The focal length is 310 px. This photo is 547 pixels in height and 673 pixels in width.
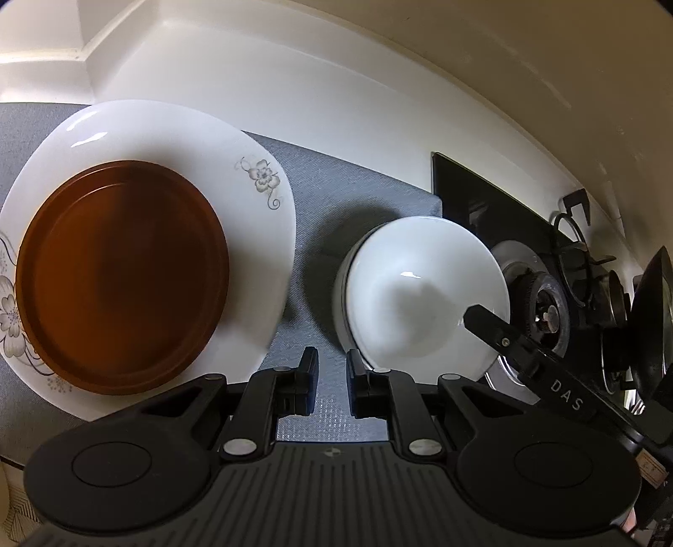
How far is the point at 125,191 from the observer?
17.2 cm

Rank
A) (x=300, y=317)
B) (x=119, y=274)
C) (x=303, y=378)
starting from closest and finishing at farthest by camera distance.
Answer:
(x=303, y=378)
(x=119, y=274)
(x=300, y=317)

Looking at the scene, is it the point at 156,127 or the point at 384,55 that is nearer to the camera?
the point at 156,127

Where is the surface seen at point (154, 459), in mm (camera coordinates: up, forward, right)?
(-38, 51, -38)

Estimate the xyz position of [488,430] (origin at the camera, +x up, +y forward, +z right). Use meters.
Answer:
(-0.035, 0.062, 0.036)

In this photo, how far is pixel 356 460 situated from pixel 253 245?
0.16 meters

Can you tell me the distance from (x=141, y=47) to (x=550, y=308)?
528 millimetres

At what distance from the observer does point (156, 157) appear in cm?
17.9

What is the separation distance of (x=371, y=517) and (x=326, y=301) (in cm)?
19.3

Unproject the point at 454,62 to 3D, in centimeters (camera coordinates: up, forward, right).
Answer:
(25.5, 28.1, 13.9)

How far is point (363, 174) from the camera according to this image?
0.27 meters

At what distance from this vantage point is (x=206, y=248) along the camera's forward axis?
0.19 m

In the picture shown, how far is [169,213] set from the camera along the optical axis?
18.4cm

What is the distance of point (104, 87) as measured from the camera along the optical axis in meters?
0.19

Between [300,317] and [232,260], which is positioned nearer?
[232,260]

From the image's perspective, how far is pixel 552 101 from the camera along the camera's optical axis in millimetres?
286

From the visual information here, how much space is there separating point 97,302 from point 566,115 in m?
0.55

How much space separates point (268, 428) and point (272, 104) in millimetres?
277

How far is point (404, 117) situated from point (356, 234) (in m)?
0.17

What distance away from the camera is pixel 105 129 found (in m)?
0.15

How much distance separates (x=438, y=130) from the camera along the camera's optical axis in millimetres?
339

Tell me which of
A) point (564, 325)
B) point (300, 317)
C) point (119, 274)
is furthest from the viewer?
point (564, 325)

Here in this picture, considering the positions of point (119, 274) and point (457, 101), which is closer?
point (119, 274)
